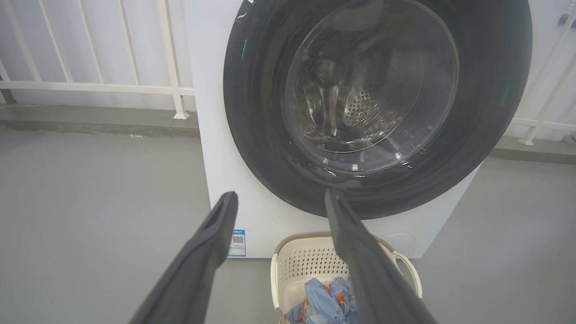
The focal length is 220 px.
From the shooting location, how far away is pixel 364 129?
458 mm

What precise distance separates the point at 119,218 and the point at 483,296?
105.7 cm

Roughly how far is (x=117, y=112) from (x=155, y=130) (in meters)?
0.287

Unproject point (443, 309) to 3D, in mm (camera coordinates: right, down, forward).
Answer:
(376, 371, 520)

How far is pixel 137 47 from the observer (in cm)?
101.5

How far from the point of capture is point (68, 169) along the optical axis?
871 mm

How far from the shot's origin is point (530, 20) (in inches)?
11.05

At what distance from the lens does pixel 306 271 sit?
561mm

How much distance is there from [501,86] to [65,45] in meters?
1.555

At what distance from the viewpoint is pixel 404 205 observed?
445mm

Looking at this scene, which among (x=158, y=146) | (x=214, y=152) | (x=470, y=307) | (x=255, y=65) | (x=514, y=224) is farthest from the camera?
(x=158, y=146)

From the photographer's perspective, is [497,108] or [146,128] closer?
[497,108]

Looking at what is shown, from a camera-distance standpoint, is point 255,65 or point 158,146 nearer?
point 255,65

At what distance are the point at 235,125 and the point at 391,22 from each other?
291 millimetres

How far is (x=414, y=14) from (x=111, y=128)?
1.372 metres

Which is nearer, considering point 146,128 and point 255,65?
point 255,65

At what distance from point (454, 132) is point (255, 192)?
0.388 meters

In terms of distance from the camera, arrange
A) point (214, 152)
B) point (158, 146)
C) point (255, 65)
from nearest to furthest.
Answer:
point (255, 65)
point (214, 152)
point (158, 146)

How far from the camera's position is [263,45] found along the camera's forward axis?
0.308 m

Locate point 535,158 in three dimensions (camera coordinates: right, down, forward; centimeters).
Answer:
(143.9, 0.9, 122.2)

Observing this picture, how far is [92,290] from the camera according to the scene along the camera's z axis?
0.493m

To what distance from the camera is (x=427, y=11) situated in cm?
31.8

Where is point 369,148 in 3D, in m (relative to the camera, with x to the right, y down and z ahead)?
(0.173, -0.017, 0.469)
